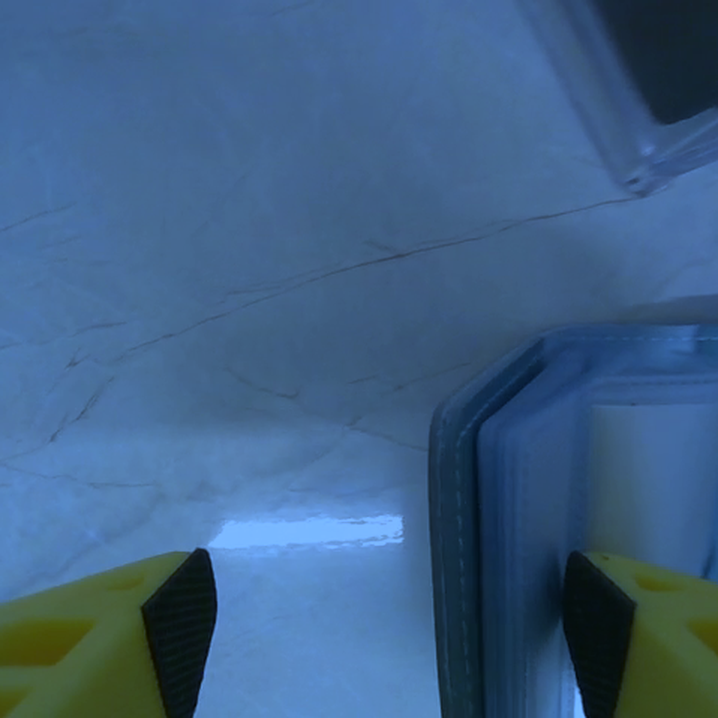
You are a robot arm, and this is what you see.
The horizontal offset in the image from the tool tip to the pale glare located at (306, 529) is 19mm left.
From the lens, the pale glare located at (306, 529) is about 141mm away.
